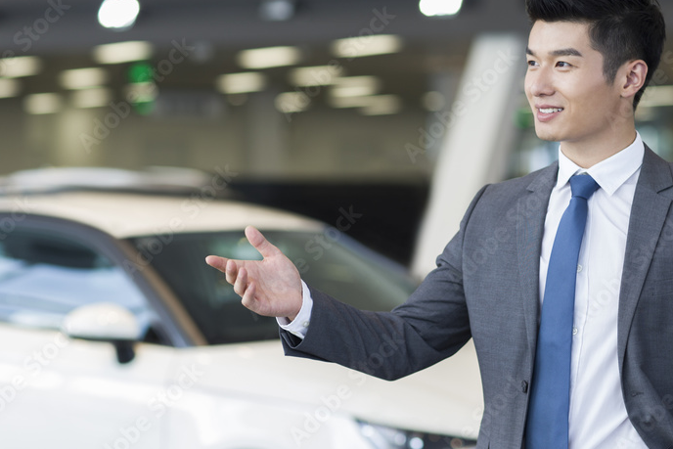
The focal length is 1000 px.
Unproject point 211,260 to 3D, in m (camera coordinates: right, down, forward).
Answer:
(-0.21, 0.06, 1.66)

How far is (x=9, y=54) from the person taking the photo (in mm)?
9915

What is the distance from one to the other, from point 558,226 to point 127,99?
2272cm

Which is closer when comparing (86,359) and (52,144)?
(86,359)

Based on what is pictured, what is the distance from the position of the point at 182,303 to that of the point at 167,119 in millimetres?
21968

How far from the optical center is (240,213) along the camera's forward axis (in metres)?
4.18

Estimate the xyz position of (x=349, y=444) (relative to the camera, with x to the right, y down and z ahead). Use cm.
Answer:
(4, 67, 300)

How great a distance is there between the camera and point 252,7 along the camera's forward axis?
8430mm

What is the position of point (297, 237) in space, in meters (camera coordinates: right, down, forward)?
(-0.16, 0.05, 4.06)

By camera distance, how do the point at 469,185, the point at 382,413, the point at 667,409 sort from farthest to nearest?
1. the point at 469,185
2. the point at 382,413
3. the point at 667,409

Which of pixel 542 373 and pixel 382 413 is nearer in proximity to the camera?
pixel 542 373

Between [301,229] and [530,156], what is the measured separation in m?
17.2

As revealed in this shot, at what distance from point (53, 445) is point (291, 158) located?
22.9 meters

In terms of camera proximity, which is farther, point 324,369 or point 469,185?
point 469,185

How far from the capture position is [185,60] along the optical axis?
18.1 meters

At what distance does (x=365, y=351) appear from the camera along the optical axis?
5.71 ft

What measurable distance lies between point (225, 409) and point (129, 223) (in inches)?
37.4

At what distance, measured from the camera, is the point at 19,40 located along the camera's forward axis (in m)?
9.27

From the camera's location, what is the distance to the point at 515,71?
7.89 meters

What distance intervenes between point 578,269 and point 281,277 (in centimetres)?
50

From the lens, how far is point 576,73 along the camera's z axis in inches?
64.2

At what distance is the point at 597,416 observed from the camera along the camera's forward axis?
162 cm

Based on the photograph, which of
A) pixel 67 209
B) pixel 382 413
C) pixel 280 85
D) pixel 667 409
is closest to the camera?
pixel 667 409
